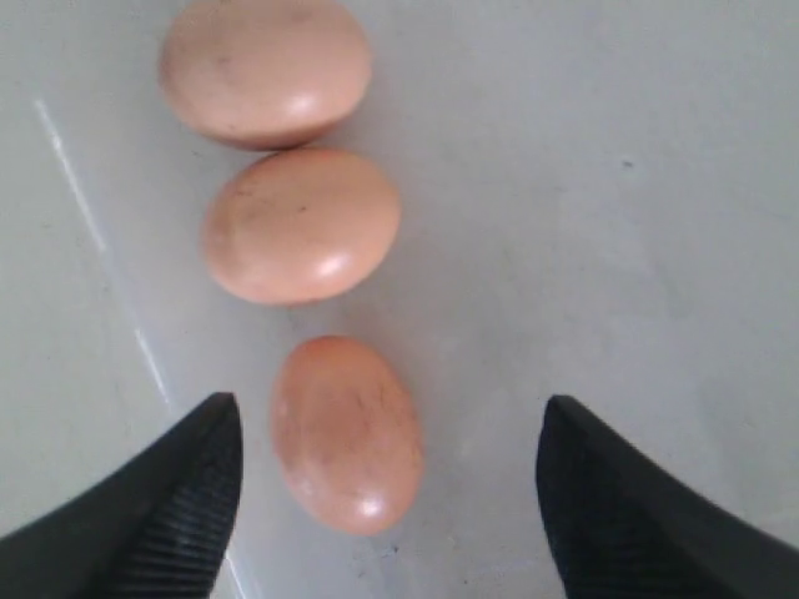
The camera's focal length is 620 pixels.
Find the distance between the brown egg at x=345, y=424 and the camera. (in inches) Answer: Close to 6.5 inches.
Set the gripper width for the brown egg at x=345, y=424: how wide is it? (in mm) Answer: About 39 millimetres, judging by the image.
